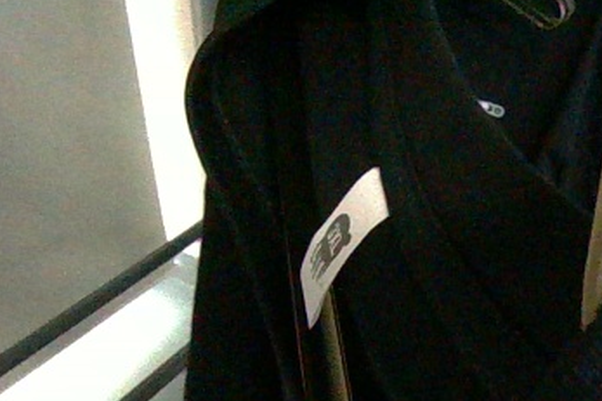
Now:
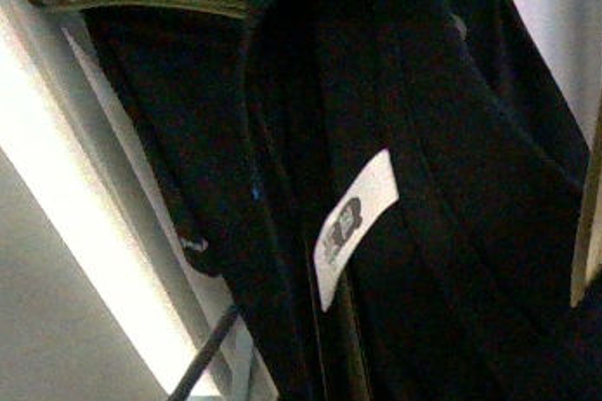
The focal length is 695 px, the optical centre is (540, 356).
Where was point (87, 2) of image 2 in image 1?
out of view
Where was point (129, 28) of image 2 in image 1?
out of view
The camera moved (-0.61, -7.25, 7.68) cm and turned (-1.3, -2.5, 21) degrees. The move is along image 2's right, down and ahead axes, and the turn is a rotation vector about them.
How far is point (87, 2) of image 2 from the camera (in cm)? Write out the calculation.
In image 1: out of view, so can't triangulate
Depth ~ 63.3 cm
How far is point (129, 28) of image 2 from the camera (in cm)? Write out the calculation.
In image 1: out of view, so can't triangulate
Depth ~ 65.1 cm
